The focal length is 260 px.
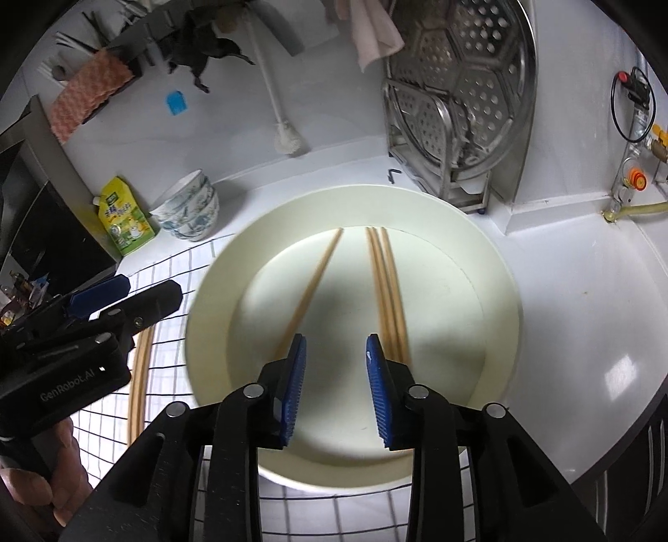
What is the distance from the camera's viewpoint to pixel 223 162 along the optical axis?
424 millimetres

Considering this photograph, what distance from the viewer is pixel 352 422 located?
187 mm

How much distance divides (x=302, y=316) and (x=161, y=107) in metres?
0.45

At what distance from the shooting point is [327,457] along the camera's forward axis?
0.559ft

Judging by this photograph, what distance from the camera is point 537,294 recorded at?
0.766 feet

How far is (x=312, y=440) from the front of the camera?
183mm

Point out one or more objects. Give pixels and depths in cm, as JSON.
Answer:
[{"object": "cream round dish", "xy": [480, 267], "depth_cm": 21.5}]

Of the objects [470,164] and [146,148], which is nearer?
[470,164]

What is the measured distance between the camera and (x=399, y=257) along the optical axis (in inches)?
10.68

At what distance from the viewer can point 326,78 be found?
329mm

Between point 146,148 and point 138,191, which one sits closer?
point 146,148

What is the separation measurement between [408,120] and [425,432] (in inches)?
16.01

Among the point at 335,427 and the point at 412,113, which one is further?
the point at 412,113

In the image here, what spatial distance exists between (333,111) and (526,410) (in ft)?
1.68

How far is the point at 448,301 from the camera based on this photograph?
23.2 cm

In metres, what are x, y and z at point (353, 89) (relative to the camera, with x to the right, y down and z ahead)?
(0.031, -0.339, 0.353)

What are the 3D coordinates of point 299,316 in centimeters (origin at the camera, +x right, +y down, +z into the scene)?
(-3.7, 3.2, 25.7)

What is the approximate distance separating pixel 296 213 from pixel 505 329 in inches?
9.75
